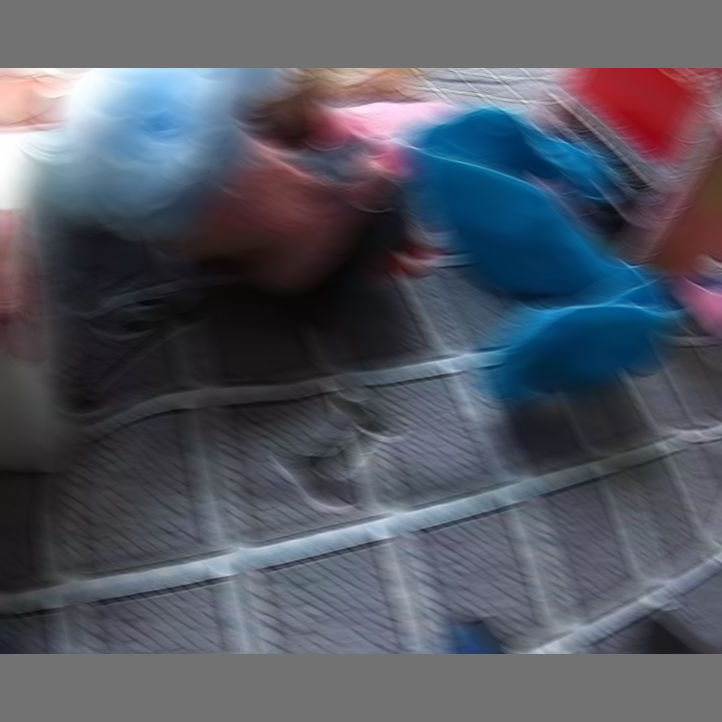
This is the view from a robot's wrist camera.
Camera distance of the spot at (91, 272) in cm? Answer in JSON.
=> {"result_cm": 15.1}
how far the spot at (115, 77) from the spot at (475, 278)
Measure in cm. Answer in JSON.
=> {"result_cm": 13.3}
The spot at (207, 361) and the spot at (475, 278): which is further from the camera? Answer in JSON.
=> {"result": "spot at (475, 278)"}
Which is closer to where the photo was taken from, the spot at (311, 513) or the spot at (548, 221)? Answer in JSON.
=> {"result": "spot at (311, 513)"}
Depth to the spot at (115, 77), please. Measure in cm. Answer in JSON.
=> {"result_cm": 9.7}
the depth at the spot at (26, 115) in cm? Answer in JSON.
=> {"result_cm": 10.5}
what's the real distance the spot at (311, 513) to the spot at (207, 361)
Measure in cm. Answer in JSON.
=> {"result_cm": 5.1}
